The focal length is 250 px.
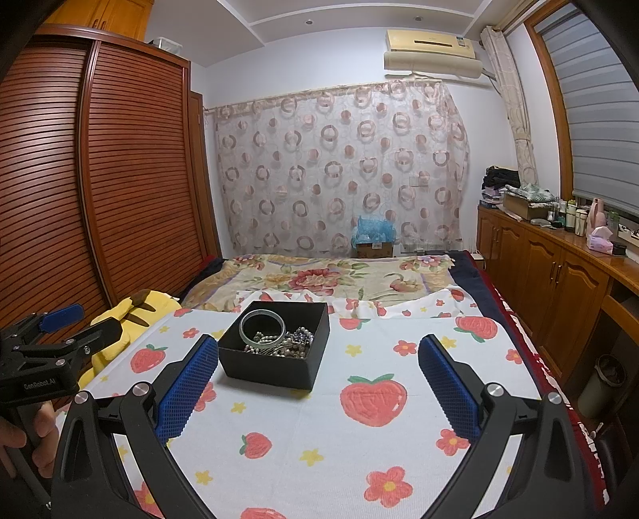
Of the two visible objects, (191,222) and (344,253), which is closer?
(191,222)

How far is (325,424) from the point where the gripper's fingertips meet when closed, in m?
0.170

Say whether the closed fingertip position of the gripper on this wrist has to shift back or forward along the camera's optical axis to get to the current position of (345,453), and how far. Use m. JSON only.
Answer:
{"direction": "forward", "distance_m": 0.066}

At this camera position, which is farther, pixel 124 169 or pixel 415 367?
pixel 124 169

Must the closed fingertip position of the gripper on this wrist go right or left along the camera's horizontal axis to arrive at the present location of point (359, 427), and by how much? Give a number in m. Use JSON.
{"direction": "right", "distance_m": 0.043}

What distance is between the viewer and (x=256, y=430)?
0.228m

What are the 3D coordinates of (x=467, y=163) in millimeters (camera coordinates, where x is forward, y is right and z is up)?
(1725, 1313, 931)

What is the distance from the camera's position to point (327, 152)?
1.952 meters

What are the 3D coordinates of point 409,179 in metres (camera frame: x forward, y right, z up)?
(1.902, 0.782, 0.773)

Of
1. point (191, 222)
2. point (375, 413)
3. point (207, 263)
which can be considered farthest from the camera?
point (207, 263)

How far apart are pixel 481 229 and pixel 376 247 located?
1.024 m

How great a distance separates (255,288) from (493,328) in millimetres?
1094

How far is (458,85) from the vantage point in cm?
145.4

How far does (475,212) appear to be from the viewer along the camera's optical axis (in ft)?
6.149

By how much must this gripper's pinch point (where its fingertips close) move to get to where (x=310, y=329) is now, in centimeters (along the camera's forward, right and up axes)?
(25.8, -1.4, -6.0)

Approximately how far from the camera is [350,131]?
185.1 centimetres

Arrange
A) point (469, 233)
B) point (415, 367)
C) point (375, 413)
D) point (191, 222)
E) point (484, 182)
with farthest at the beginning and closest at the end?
point (469, 233) → point (484, 182) → point (191, 222) → point (415, 367) → point (375, 413)

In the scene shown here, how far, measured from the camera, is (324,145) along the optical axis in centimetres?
193.1

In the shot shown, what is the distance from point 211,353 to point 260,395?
0.226 metres

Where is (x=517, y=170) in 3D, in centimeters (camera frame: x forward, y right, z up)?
(148.9, 174.5, 86.9)

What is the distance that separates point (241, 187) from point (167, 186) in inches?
46.97

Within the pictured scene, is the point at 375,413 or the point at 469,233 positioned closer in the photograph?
the point at 375,413

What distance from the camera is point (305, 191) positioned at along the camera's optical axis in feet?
6.916

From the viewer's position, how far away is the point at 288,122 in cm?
189.3

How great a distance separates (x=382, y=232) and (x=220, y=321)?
178.9 cm

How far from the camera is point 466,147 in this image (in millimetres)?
1659

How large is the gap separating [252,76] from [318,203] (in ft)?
4.798
